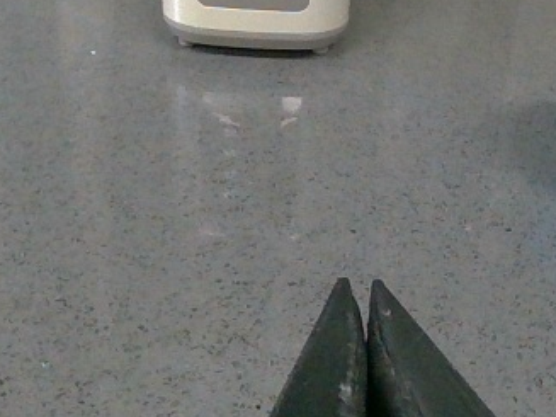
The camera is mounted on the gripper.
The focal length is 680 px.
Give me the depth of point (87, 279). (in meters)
Roughly 0.322 m
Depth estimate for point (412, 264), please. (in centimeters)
Roughly 33.8 cm
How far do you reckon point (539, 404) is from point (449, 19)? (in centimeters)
Roughly 44.7 cm
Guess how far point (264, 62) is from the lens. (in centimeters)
Roughly 53.1 cm
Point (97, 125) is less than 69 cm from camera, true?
Yes
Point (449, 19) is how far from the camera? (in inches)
Roughly 24.9 in
